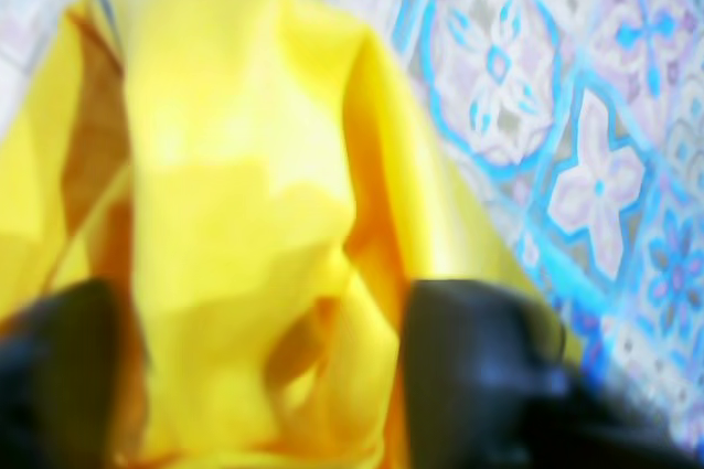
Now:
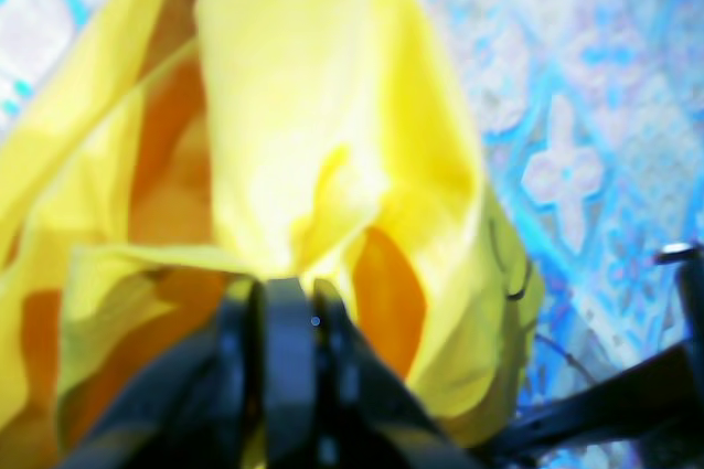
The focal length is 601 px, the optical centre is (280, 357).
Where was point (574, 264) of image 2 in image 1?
[610, 292]
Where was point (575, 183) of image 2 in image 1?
[610, 196]
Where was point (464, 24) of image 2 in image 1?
[472, 34]
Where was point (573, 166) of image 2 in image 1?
[607, 176]
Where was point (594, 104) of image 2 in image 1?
[631, 93]
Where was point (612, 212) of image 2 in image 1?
[654, 218]
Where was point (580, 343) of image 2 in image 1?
[618, 380]
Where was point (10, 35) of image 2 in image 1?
out of view
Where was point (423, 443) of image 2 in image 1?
on the gripper
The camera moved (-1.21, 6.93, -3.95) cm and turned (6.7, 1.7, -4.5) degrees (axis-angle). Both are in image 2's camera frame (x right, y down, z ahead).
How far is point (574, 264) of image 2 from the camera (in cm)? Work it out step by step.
Same point in image 1: (610, 292)
Lens distortion: small
With the camera's turn undone = (610, 292) rotated by (-6.7, -1.7, 4.5) degrees = (587, 388)
Shift in y = 388 - 264 = 124 px
Pixels from centre = 388 - 357 = 31 px
Depth = (focal length * move down - pixels from centre * move ahead) / shift = (601 * 6.93 - 31 * (-3.95)) / 124 = (4164.93 - (-122.45)) / 124 = 4287.38 / 124 = 34.6 cm
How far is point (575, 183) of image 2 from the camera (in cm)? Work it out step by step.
Same point in image 1: (610, 196)
Lens distortion: small
With the camera's turn undone = (610, 196) rotated by (-6.7, -1.7, 4.5) degrees = (589, 296)
Shift in y = 296 - 183 = 113 px
Pixels from centre = 296 - 357 = -61 px
Depth = (focal length * move down - pixels from centre * move ahead) / shift = (601 * 6.93 - (-61) * (-3.95)) / 113 = (4164.93 - 240.95) / 113 = 3923.98 / 113 = 34.7 cm
